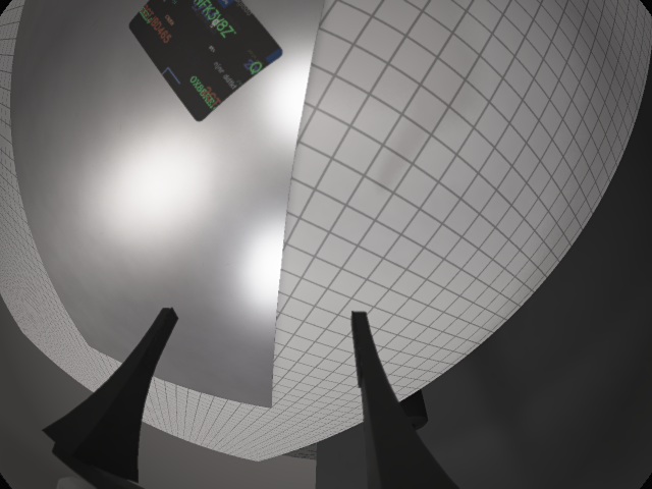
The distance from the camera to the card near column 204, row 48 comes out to 8.1 centimetres.
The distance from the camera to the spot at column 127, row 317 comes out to 18.2 centimetres.
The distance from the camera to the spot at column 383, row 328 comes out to 17.6 centimetres.
